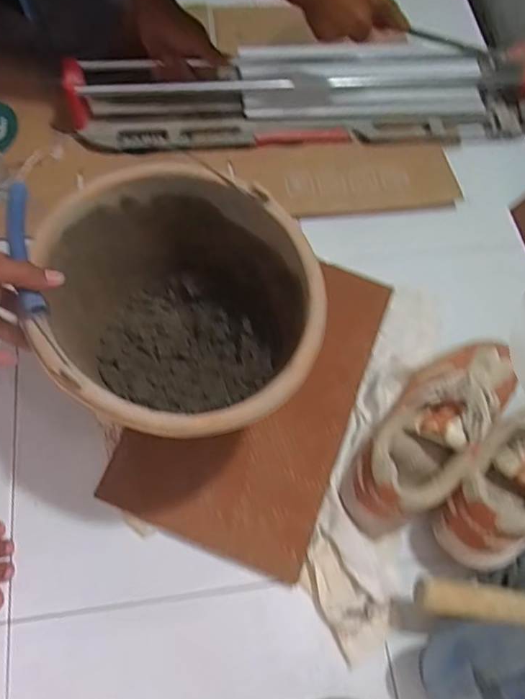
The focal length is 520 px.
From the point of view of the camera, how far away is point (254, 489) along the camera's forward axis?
0.610 meters

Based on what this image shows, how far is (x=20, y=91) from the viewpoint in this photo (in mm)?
817

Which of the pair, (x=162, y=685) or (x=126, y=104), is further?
(x=126, y=104)

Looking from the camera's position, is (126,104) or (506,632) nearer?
(506,632)

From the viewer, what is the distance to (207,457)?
0.615 m

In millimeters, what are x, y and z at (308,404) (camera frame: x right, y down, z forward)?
(56, 67, 650)

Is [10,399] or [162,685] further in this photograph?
[10,399]

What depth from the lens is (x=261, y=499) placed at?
60.7cm

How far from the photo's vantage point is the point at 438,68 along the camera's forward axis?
0.808 metres

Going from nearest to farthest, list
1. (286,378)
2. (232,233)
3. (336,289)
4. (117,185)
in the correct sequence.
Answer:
(286,378) < (117,185) < (232,233) < (336,289)

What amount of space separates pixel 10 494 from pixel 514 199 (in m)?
0.796

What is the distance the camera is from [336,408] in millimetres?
656

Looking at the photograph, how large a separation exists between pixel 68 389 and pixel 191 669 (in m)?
0.340

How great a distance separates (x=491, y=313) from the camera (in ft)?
2.561

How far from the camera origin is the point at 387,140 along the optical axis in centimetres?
82.4

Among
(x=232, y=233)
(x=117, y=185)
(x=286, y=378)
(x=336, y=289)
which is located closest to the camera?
(x=286, y=378)

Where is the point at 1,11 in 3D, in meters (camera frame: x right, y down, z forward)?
(-0.387, -0.500, 0.736)

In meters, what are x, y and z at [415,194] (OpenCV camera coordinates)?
(0.233, -0.238, 0.799)

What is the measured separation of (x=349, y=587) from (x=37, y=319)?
1.425 feet

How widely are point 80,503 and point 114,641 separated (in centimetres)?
14.9

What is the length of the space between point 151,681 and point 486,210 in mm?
751

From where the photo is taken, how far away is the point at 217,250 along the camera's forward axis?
0.622m

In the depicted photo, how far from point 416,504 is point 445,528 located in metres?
0.058
